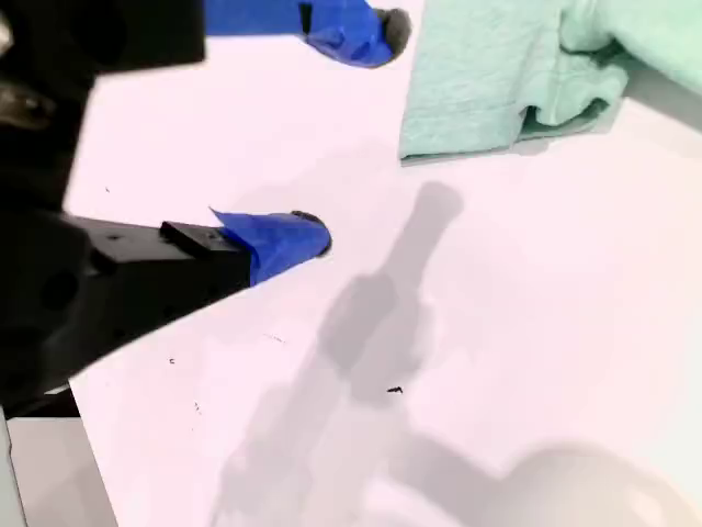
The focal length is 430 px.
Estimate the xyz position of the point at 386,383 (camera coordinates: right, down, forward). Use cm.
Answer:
(0.9, 3.2, 12.2)

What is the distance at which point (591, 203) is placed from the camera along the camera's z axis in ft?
0.32

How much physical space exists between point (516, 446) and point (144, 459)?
166 millimetres

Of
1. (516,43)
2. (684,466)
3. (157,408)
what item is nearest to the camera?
(684,466)

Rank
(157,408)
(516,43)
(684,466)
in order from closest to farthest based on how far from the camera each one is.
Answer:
(684,466) < (516,43) < (157,408)

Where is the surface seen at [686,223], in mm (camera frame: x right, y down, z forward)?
(66, -9, 85)

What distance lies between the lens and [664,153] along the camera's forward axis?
90 mm

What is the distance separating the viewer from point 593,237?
0.312 ft

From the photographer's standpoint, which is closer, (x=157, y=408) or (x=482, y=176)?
(x=482, y=176)

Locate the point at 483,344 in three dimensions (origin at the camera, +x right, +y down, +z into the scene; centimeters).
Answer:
(3.2, 1.8, 10.6)

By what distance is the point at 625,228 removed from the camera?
9.1cm

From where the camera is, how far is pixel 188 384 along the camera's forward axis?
0.596 ft

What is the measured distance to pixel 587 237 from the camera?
3.78 inches

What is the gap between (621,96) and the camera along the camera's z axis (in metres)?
0.10

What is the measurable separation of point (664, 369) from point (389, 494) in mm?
72

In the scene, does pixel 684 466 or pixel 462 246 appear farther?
pixel 462 246

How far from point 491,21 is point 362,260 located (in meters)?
0.08

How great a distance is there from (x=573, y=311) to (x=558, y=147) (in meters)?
0.04

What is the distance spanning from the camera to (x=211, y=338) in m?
0.18

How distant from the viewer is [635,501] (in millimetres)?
81

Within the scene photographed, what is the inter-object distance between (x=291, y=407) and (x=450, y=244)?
7.5 centimetres

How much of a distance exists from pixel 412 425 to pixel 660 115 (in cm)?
9.2

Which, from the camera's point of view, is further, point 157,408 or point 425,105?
point 157,408
